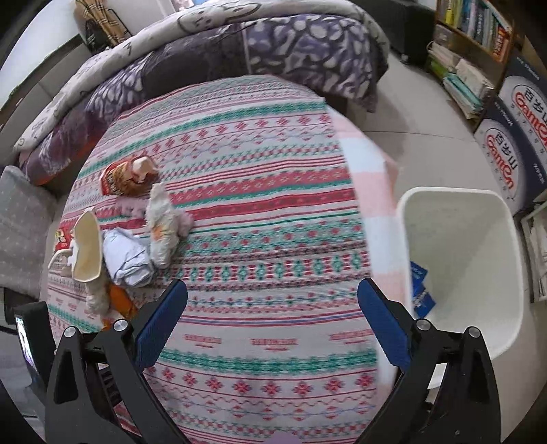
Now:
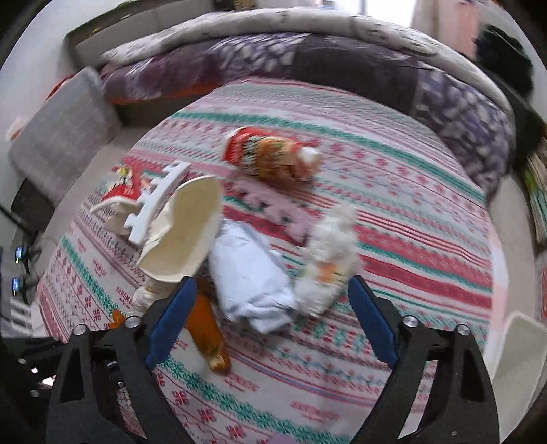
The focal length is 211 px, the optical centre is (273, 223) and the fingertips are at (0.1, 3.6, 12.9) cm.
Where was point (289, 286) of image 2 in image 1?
[144, 252]
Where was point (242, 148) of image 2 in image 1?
[108, 182]
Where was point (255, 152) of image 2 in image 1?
[112, 181]
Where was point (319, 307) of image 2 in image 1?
[162, 257]
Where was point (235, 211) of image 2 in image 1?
[122, 223]
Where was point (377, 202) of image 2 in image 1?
[203, 165]
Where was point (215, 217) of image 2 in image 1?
[99, 232]
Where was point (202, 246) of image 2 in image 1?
[100, 252]
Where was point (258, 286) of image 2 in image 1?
[122, 258]
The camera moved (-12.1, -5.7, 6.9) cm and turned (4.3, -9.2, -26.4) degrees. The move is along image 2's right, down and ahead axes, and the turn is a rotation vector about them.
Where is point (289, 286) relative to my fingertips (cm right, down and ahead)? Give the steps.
In image 1: (144, 252)
Lens distortion: too large to triangulate
Depth ≈ 14.6 cm
Right of the camera = (x - centre x) · depth / focal length = (289 - 273) · 14.6 / 211 = 1.1 cm
Down from the camera = (y - centre y) · depth / focal length = (286 - 223) · 14.6 / 211 = 4.4 cm
Offset = (right, down, depth) - fingertips = (1.1, 4.4, 14.6) - (0.1, 3.6, 12.9) = (1.0, 0.8, 1.7) cm
Between the fingers? maybe
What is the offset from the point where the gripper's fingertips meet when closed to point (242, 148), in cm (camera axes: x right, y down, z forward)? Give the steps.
In image 1: (108, 182)
Lens distortion: too large to triangulate
Depth ≈ 19.9 cm
Right of the camera ≈ -3.0 cm
Down from the camera ≈ -7.4 cm
Offset = (right, down, depth) - fingertips = (-3.0, -7.4, 19.9) - (0.1, 3.6, 12.9) = (-3.1, -11.0, 7.0) cm
Between the fingers? no
